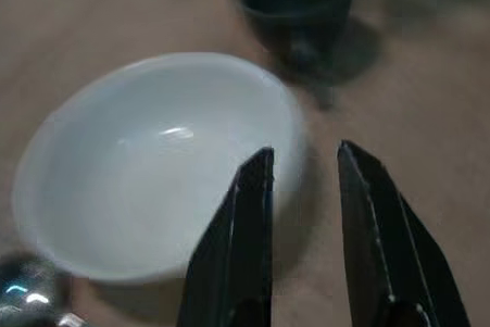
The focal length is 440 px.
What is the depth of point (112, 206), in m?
0.267
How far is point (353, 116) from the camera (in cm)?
31.5
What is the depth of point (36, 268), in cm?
25.4
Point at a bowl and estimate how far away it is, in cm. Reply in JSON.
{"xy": [160, 159], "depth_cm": 29.5}
